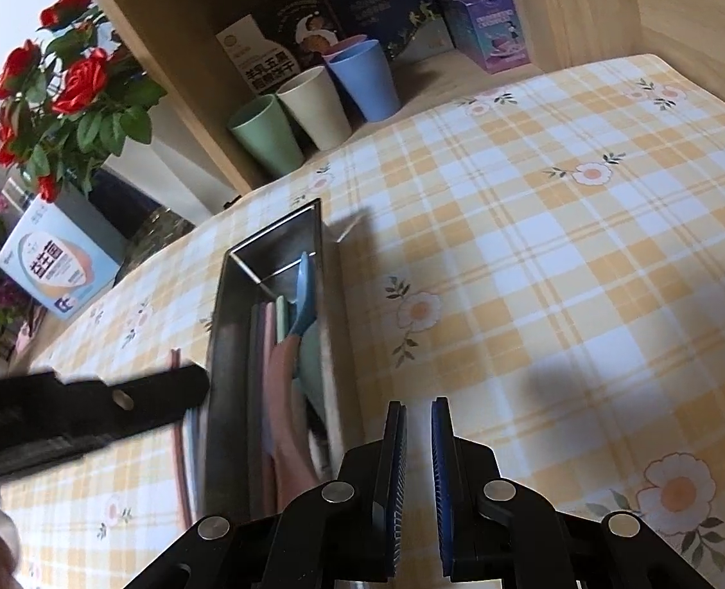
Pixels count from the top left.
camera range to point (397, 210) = 0.318 m
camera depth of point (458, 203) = 0.291 m
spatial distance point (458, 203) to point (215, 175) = 0.363 m
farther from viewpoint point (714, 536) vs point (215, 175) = Point (215, 175)
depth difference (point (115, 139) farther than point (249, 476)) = 0.134 m
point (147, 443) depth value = 0.292 m
